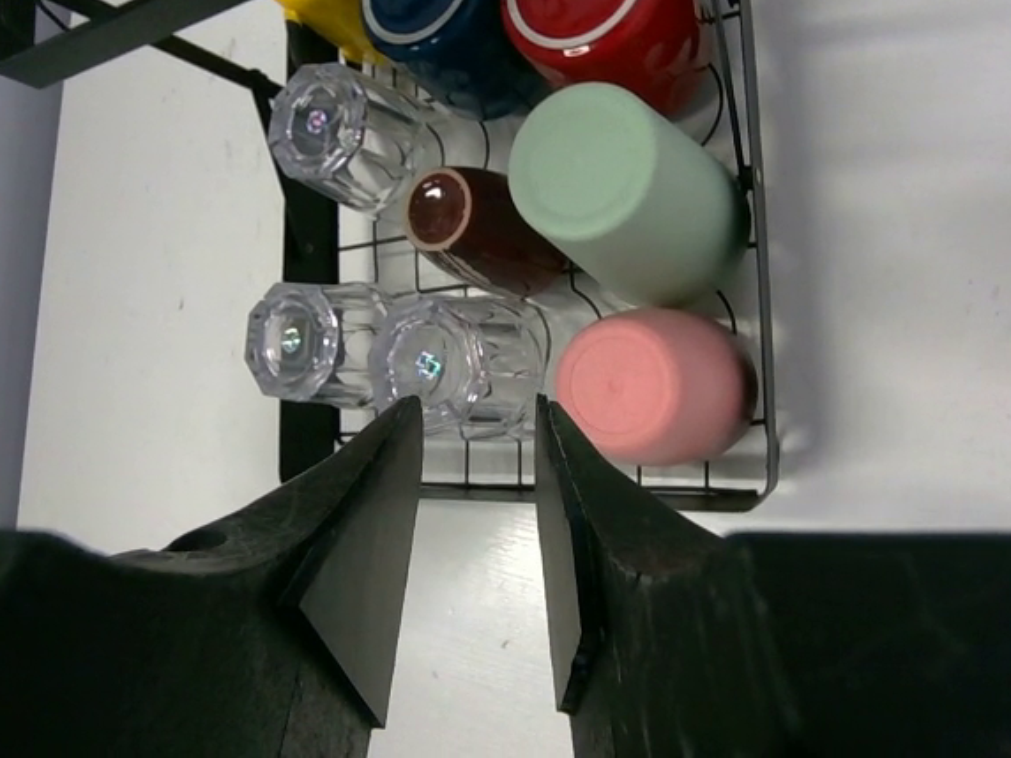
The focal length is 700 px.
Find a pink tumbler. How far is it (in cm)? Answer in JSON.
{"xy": [646, 384], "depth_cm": 26.2}
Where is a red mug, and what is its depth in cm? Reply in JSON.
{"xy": [601, 0], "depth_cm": 30.5}
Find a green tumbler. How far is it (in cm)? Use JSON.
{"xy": [619, 195], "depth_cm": 24.9}
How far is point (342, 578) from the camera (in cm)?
8.6
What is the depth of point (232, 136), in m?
0.580
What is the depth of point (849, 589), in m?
0.032
